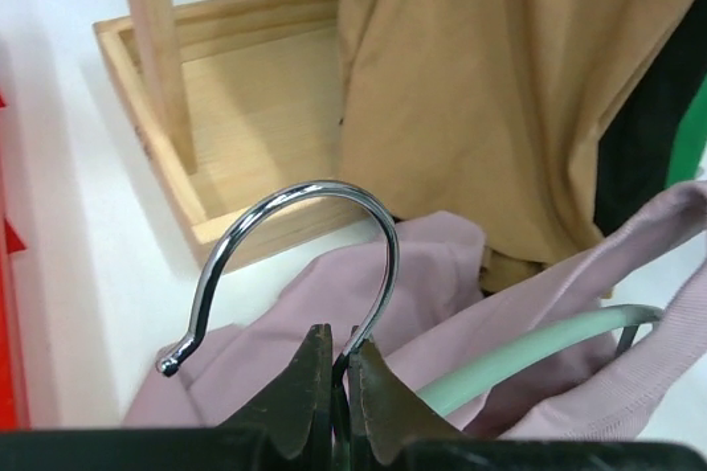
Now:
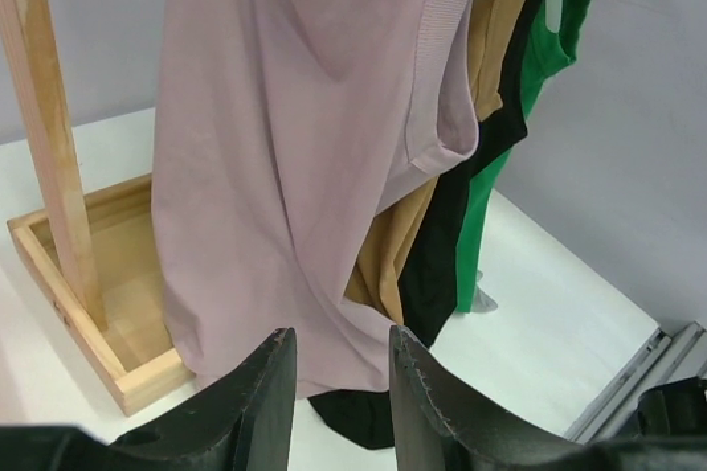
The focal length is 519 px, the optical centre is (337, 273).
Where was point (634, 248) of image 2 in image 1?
out of view
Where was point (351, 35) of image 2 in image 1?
out of view
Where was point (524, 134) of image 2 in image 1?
out of view
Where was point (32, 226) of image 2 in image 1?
[121, 33]
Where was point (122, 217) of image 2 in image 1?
[231, 43]
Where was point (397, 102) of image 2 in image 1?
out of view
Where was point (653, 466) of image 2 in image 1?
on the gripper
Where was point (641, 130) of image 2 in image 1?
out of view
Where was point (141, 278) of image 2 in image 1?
[244, 118]
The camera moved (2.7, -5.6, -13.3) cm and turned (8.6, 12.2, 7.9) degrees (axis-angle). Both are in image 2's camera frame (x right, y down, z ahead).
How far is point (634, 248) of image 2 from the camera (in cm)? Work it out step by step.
Same point in image 1: out of view, so can't triangulate
Depth ≈ 75.0 cm
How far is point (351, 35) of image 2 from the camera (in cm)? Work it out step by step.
Same point in image 1: out of view, so can't triangulate
Depth ≈ 33.7 cm
